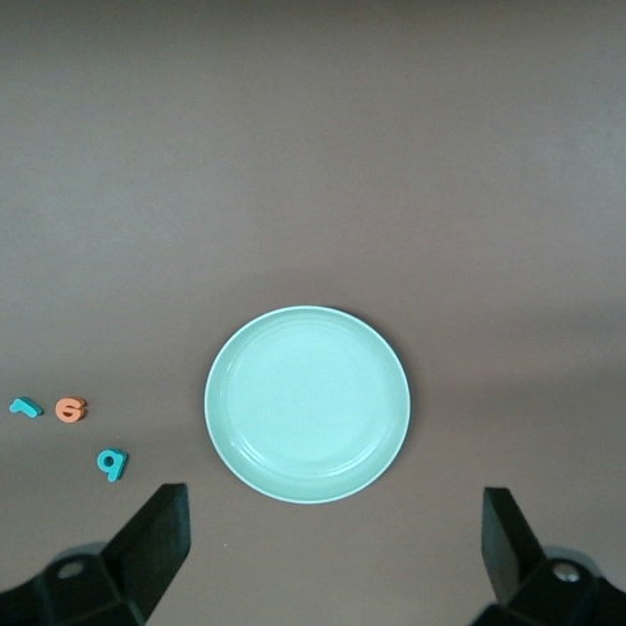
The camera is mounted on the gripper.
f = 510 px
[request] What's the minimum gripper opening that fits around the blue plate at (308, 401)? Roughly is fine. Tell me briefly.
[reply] Width-wise, the blue plate at (308, 401) comes in at 197 mm.
